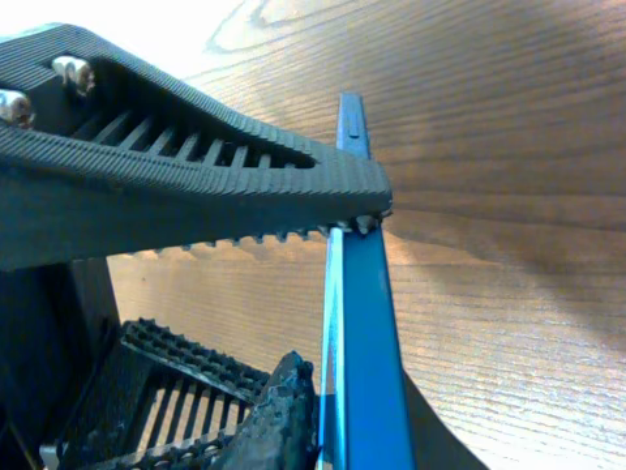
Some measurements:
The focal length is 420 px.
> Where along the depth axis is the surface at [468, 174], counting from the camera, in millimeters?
I'd estimate 220 mm.
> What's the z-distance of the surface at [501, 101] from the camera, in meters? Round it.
The depth is 0.22 m.
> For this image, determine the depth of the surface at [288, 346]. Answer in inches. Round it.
The depth is 11 in.
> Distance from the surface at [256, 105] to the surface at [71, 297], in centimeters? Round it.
Roughly 30 cm.
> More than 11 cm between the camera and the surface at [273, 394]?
Nope.
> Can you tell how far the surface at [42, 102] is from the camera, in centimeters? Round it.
Roughly 7 cm.
